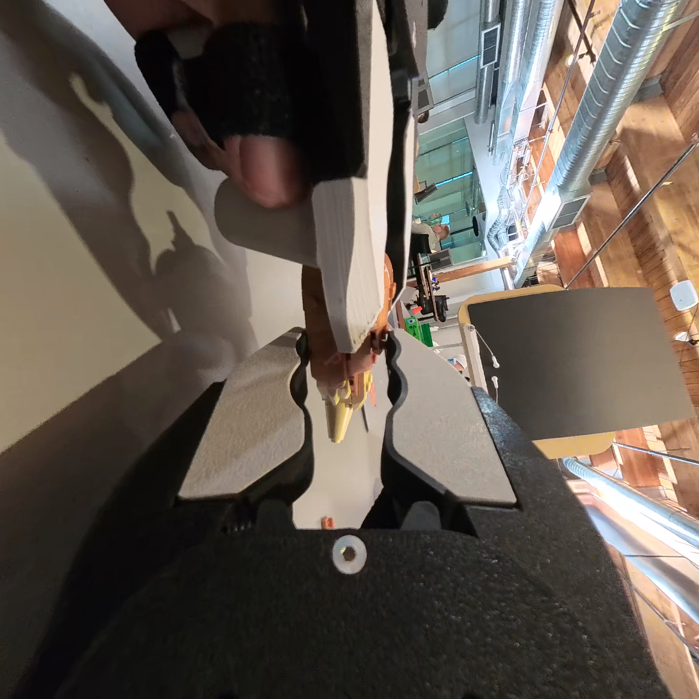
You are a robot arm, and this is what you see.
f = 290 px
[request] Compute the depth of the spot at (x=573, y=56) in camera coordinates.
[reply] 3708 millimeters
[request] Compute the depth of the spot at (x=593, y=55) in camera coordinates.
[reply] 3501 millimeters
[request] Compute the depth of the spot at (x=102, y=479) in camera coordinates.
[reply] 96 millimeters
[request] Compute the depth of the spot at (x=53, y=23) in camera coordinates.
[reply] 109 millimeters
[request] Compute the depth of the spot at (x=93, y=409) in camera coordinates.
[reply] 98 millimeters
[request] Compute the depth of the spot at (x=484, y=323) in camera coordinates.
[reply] 613 millimeters
